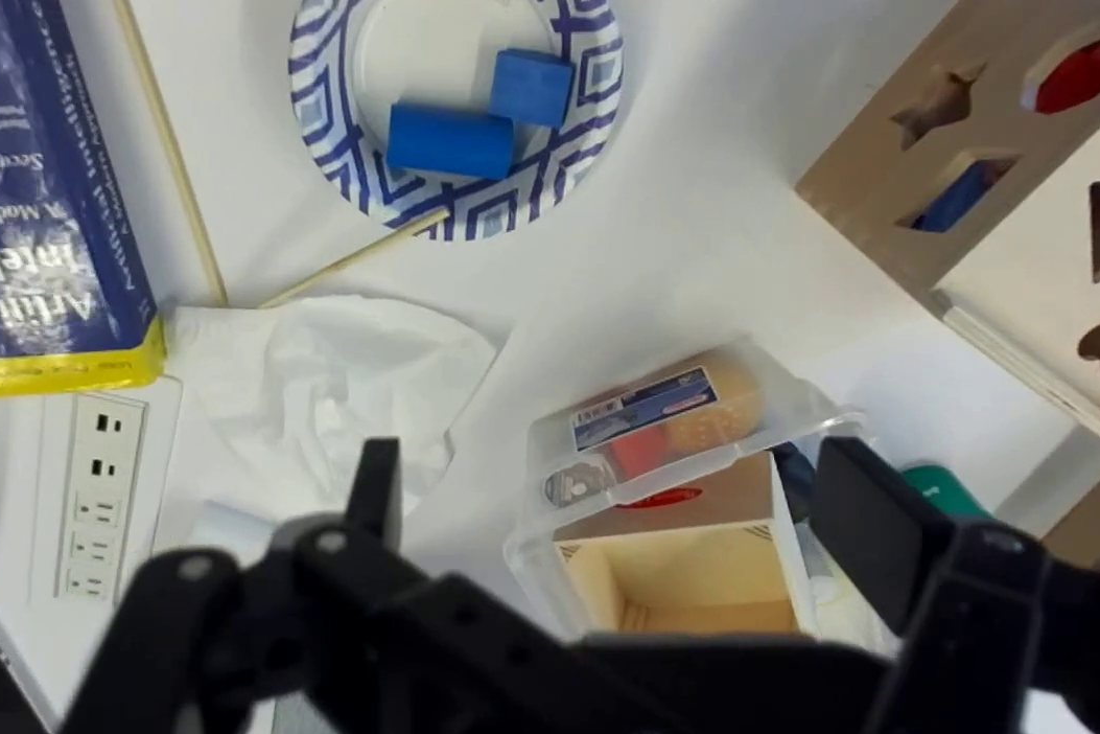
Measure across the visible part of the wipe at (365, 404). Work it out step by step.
True size ≈ 16.7 cm
Endpoints: (206, 415), (470, 397)
Size in pixels = √((470 - 206)² + (415 - 397)²) = 265 px
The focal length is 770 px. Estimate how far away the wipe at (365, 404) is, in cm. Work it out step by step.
Distance from the camera = focal length × true size / size in pixels = 770 × 16.7 / 265 = 48.5 cm
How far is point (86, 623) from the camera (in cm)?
58.6
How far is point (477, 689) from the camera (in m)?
0.081
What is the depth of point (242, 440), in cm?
49.7
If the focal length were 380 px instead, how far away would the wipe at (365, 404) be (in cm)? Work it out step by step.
Distance from the camera = focal length × true size / size in pixels = 380 × 16.7 / 265 = 23.9 cm
